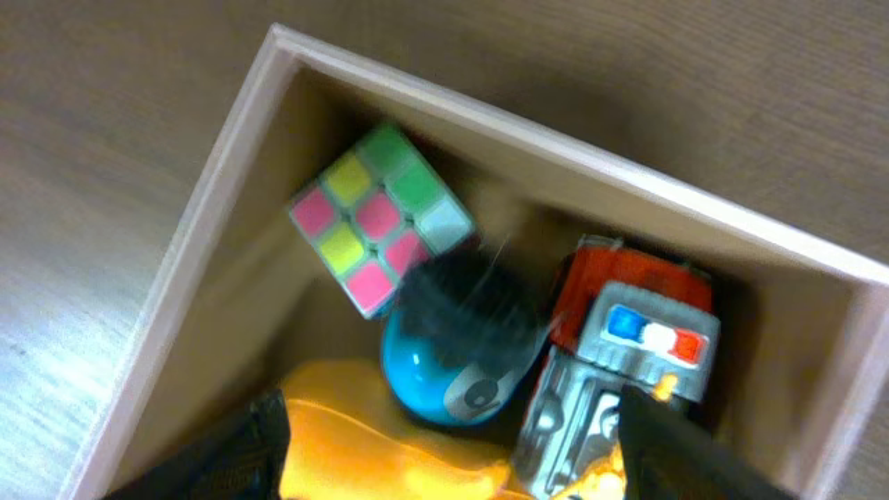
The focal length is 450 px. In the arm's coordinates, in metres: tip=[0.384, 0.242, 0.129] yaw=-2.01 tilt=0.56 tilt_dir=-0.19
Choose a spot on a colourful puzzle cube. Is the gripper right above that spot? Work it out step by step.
Colourful puzzle cube: pixel (378, 214)
Spot straight below the gripper: (472, 364)
Offset right in the image ≈ -0.040 m
Offset up in the image ≈ 0.060 m
Image right, in the arm's axes = (cos(yaw), sin(yaw)) = (cos(-2.01), sin(-2.01)) = (-0.425, -0.905)
Image up, in the arm's axes = (-sin(yaw), cos(yaw)) = (0.905, -0.425)
Move = offset right × image right + offset up × image up = -0.040 × (-0.425, -0.905) + 0.060 × (0.905, -0.425) = (0.071, 0.011) m
Target = tip + move = (0.384, 0.242) + (0.071, 0.011) = (0.455, 0.253) m
Distance to move = √(0.071² + 0.011²) = 0.072 m
Lined up (within 0.02 m)? 0.072 ≥ 0.02, so no
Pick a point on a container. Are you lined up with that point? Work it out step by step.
Container: pixel (325, 92)
Spot straight below the gripper: (472, 364)
Offset right in the image ≈ -0.057 m
Offset up in the image ≈ 0.105 m
Image right, in the arm's axes = (cos(yaw), sin(yaw)) = (cos(-2.01), sin(-2.01)) = (-0.425, -0.905)
Image up, in the arm's axes = (-sin(yaw), cos(yaw)) = (0.905, -0.425)
Move = offset right × image right + offset up × image up = -0.057 × (-0.425, -0.905) + 0.105 × (0.905, -0.425) = (0.119, 0.007) m
Target = tip + move = (0.384, 0.242) + (0.119, 0.007) = (0.503, 0.249) m
Distance to move = √(0.119² + 0.007²) = 0.119 m
Lined up (within 0.02 m)? 0.119 ≥ 0.02, so no
